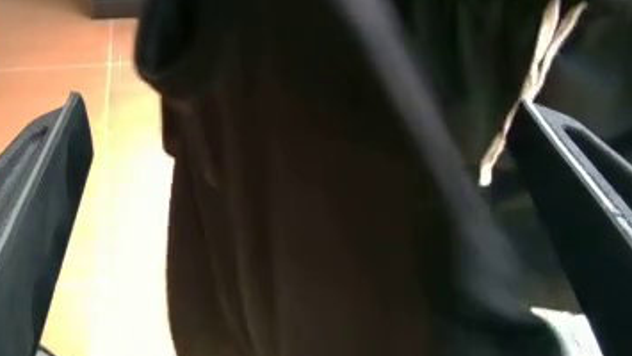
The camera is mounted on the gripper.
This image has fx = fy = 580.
Does the camera see point 130,276 at a greater distance than point 150,123?
[a] No
[b] Yes
[a] No
Looking at this photo, is point 136,169 or point 125,276 farther from where the picture was taken?
[a] point 136,169
[b] point 125,276
[a] point 136,169
So how far away from us is point 127,214 in this picture?
[a] 1.49 m
[b] 2.73 m
[a] 1.49 m
Point 625,27 is how far from point 150,123?
[a] 0.41 m
[b] 0.63 m
[c] 0.96 m
[d] 1.48 m
[d] 1.48 m
how far away is point 95,20 from the camera in this shot
[a] 0.96 m
[b] 1.40 m
[c] 2.06 m
[d] 3.01 m
[c] 2.06 m
